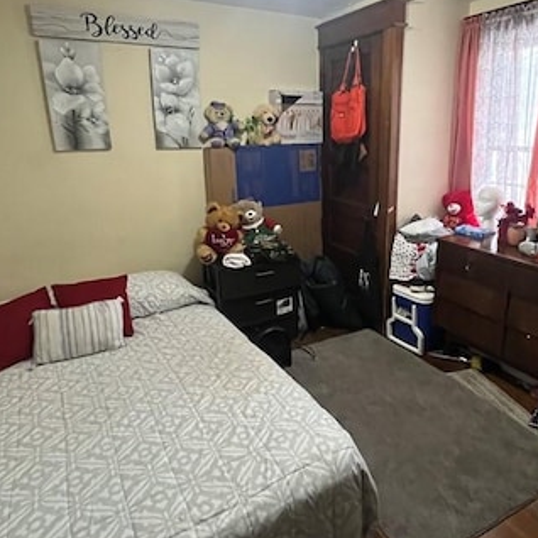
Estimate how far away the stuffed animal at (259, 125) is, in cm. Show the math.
Edges: (262, 104), (262, 145)
Real span ~ 28.1 cm
Span in pixels = 145 - 104 = 41 px
Focal length ~ 420 px
Distance = focal length * real span / span in pixels = 420 * 28.1 / 41 = 287.9 cm
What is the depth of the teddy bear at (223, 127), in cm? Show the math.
Edges: (219, 101), (219, 147)
Real span ~ 30.6 cm
Span in pixels = 147 - 101 = 46 px
Distance = focal length * real span / span in pixels = 420 * 30.6 / 46 = 279.4 cm
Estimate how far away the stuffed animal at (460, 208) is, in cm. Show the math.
Edges: (458, 188), (458, 227)
Real span ~ 25.6 cm
Span in pixels = 227 - 188 = 39 px
Distance = focal length * real span / span in pixels = 420 * 25.6 / 39 = 275.7 cm
